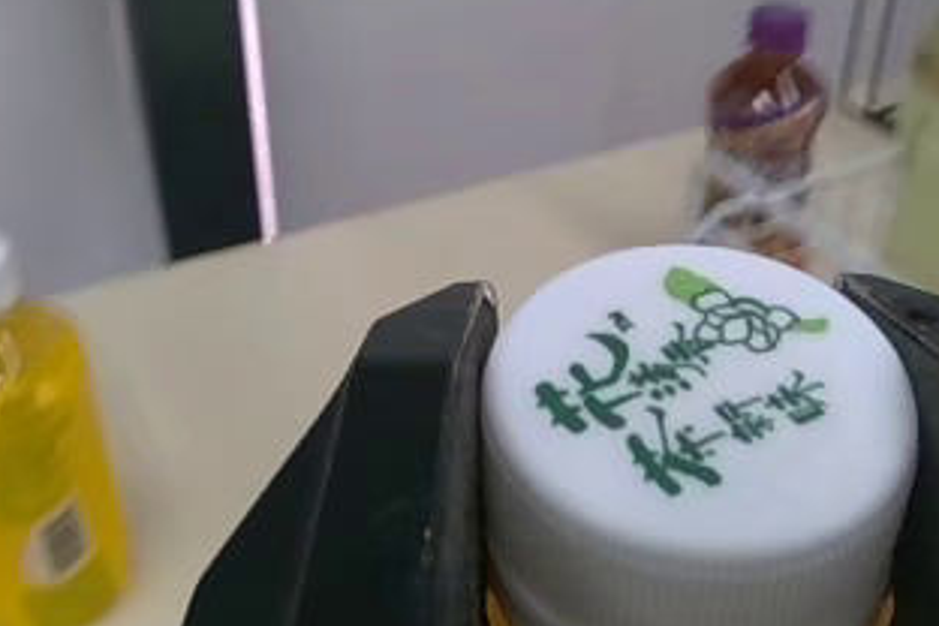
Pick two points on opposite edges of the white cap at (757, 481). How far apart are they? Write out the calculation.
True size ≈ 2.8 cm
Endpoints: (486, 481), (910, 481)
Size in the image = 910 - 486 = 424 px
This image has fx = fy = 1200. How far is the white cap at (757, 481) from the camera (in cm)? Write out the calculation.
Distance from the camera = focal length * true size / size in the image = 1200 * 2.8 / 424 = 7.9 cm
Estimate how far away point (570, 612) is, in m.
0.078
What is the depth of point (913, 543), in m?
0.081
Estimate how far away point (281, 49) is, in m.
0.804
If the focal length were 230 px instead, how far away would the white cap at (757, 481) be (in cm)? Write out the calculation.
Distance from the camera = focal length * true size / size in the image = 230 * 2.8 / 424 = 1.5 cm
